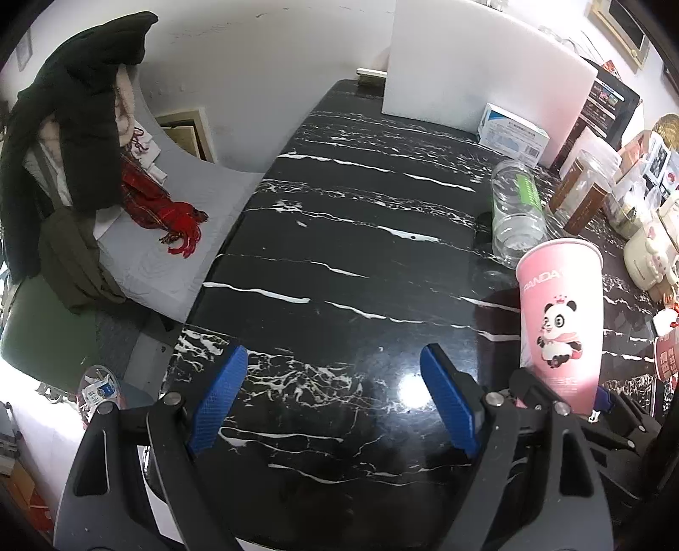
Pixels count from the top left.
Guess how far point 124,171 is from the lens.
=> 46.6 cm
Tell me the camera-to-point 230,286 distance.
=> 20.1 cm
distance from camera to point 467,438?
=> 6.1 cm
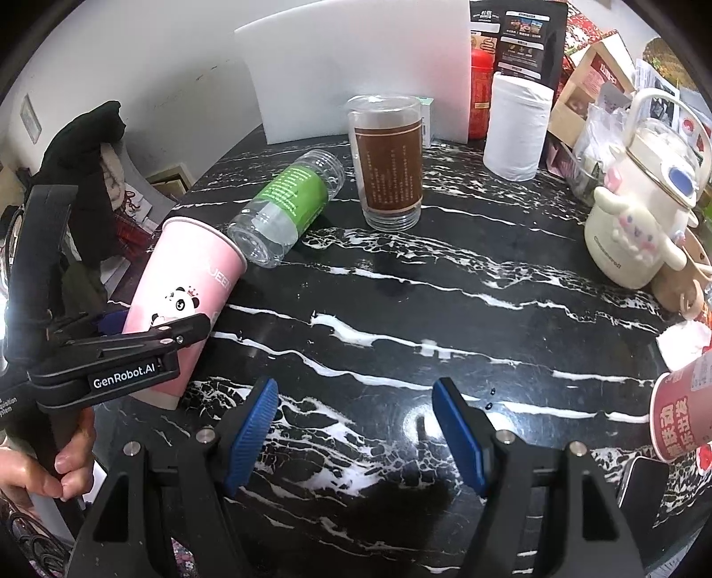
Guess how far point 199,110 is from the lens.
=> 57.0 cm
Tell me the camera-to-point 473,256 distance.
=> 22.4 cm
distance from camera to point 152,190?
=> 73.1 cm
